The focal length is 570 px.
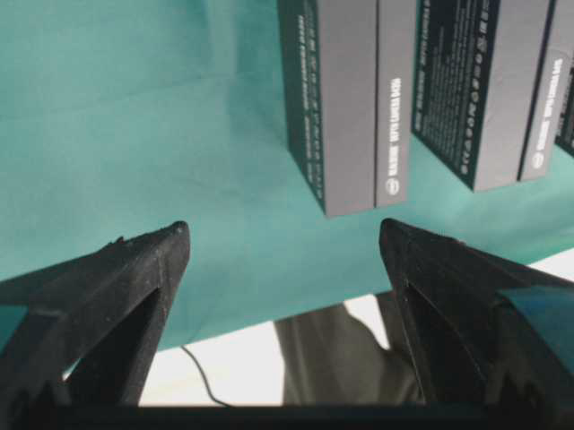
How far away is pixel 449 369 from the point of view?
0.127m

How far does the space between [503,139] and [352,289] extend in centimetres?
20.8

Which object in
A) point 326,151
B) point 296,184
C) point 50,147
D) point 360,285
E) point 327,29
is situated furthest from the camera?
point 360,285

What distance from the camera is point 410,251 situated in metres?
0.135

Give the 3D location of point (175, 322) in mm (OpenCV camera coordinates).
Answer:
(-85, 93, 474)

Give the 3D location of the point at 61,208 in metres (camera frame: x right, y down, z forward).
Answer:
(-0.148, -0.002, 0.389)

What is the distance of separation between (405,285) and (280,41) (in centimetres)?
26.0

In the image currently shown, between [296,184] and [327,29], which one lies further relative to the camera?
[296,184]

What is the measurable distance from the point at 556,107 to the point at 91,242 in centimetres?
32.2

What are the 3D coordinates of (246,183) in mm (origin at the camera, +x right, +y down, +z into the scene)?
(-23, -20, 419)

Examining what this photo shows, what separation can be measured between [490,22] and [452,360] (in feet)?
0.793

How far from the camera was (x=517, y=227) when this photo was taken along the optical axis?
52.5 cm

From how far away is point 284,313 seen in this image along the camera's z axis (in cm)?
50.2

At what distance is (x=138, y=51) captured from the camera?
34.7 centimetres

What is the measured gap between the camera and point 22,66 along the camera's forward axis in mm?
333

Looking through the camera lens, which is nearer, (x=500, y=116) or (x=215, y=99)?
(x=500, y=116)

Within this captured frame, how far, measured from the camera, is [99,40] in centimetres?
33.7

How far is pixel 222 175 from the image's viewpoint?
1.347 ft

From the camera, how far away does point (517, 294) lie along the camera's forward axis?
0.094m

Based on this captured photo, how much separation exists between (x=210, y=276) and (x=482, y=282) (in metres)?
0.366

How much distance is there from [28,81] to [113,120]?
0.054 metres

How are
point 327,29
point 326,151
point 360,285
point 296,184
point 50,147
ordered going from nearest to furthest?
point 327,29, point 326,151, point 50,147, point 296,184, point 360,285

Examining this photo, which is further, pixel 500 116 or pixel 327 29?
pixel 500 116
